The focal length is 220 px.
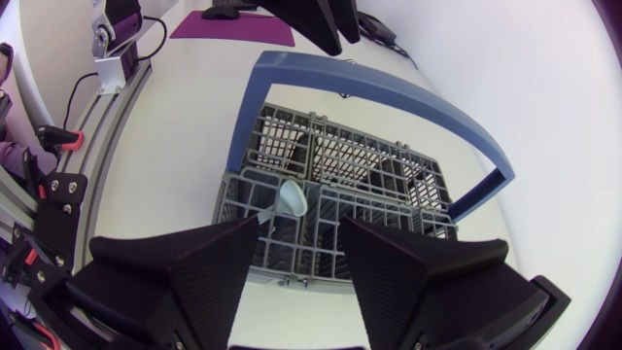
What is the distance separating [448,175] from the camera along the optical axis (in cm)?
42.6

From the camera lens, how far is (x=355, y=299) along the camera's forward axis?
0.755 ft

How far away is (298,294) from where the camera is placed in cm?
22.0

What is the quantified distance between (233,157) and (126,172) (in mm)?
212

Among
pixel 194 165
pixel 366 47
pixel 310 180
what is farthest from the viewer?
pixel 366 47

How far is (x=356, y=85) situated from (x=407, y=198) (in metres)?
0.13

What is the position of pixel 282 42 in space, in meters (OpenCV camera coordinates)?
(-0.054, -0.332, 0.538)

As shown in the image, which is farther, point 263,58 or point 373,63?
point 373,63

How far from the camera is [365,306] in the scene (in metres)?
0.08

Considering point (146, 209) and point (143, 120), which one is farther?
point (143, 120)

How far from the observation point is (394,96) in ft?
0.30

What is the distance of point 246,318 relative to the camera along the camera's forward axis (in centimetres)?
18.8

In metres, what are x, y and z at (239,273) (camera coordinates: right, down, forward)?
(-0.029, 0.051, 0.090)

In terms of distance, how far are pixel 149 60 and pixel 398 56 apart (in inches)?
34.74

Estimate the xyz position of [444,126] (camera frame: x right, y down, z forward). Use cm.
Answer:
(7.5, -1.9, 9.7)

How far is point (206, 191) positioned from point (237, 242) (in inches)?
7.60

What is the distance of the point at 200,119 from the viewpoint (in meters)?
0.32

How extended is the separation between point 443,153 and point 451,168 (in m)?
0.05

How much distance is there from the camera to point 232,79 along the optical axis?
0.40 metres

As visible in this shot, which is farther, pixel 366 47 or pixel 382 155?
pixel 366 47

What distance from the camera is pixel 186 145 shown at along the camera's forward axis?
0.28 meters

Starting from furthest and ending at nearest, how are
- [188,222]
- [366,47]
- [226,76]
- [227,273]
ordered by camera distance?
[366,47], [226,76], [188,222], [227,273]

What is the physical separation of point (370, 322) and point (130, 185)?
299 mm
